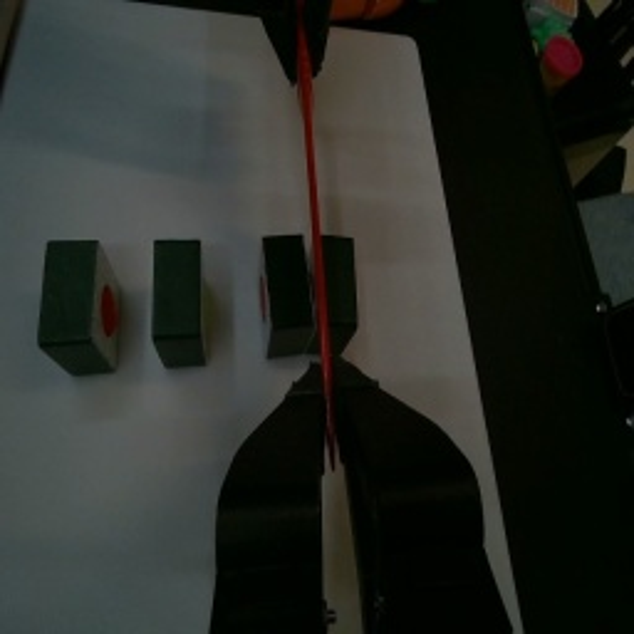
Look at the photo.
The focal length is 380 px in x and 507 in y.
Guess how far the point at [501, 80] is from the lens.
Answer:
That's 25.5 cm.
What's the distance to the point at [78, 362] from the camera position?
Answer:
The camera is 15.2 cm from the point at [78, 362].
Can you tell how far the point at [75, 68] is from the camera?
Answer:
Roughly 20.5 cm from the viewpoint.
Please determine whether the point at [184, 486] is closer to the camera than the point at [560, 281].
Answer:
Yes.
